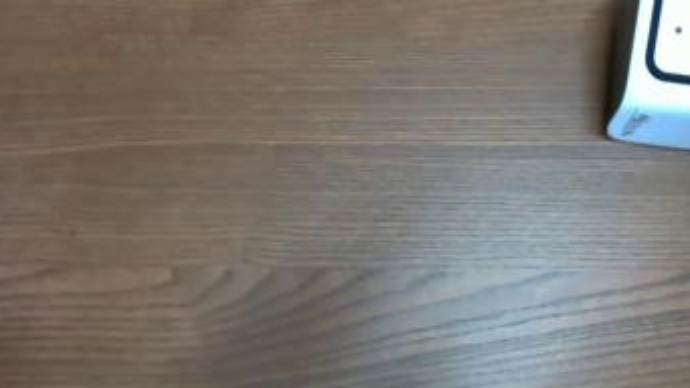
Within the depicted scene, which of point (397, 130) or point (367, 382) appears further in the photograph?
point (397, 130)

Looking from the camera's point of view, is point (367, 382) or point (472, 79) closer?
point (367, 382)

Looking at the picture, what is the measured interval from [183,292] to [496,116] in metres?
0.254

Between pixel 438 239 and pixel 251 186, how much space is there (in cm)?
13.7

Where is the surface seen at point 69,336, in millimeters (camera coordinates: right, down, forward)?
(-183, 97, 468)

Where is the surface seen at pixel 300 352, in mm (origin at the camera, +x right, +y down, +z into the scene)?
(-29, 108, 450)

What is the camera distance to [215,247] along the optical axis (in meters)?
0.473

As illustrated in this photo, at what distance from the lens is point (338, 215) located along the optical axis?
47.0cm

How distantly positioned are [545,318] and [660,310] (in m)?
0.083

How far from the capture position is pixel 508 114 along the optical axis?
1.563 ft

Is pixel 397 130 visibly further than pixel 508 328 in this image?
Yes

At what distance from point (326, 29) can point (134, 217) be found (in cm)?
19.4

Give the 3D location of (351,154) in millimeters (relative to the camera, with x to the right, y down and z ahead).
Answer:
(6, -28, 480)

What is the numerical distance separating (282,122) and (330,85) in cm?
4.5

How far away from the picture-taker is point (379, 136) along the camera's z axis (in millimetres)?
481

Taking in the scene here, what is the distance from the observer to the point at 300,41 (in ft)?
1.655

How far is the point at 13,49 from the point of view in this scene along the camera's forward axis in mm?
523

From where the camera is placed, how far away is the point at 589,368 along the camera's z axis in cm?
42.9

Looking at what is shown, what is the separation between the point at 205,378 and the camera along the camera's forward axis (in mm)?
453

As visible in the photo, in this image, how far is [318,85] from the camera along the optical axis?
49.5cm

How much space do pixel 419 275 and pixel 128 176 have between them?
21.8 centimetres
